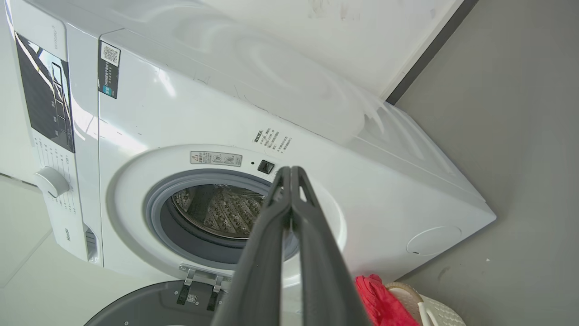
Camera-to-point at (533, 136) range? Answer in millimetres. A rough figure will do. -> approximately 435 mm
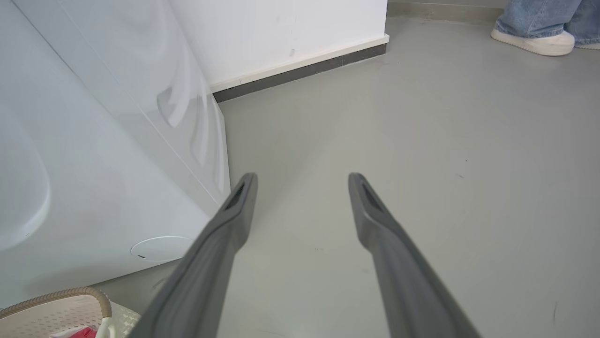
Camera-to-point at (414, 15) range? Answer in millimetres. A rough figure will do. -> approximately 1109 mm
